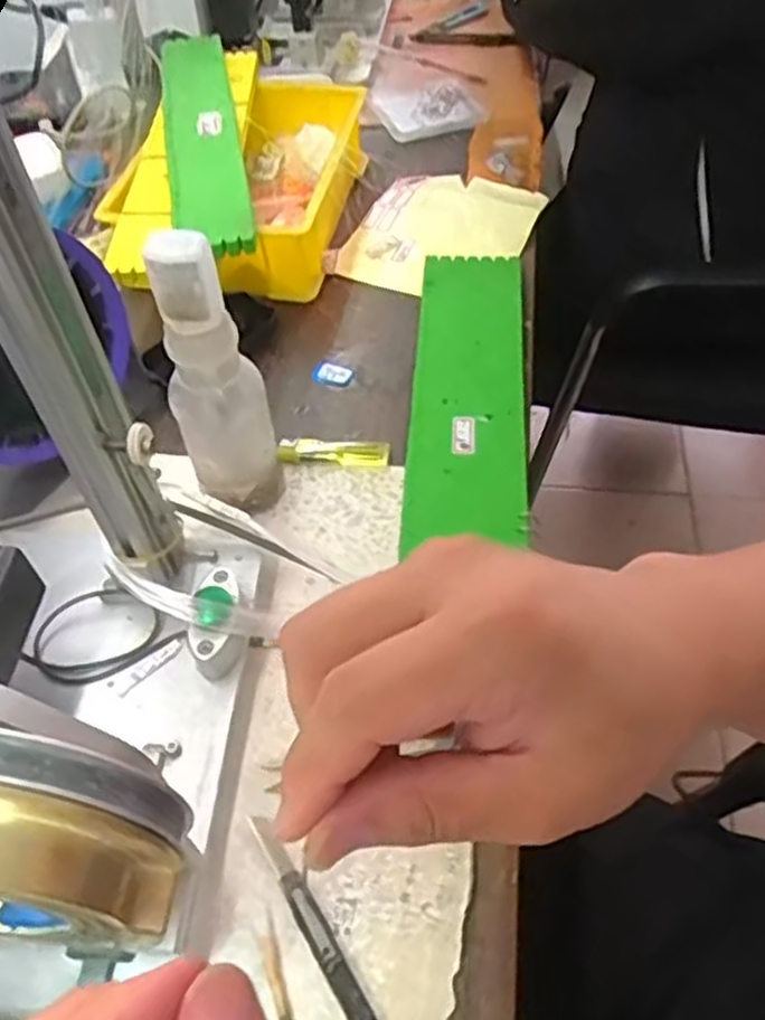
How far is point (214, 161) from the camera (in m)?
0.666
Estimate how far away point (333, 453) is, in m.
0.562
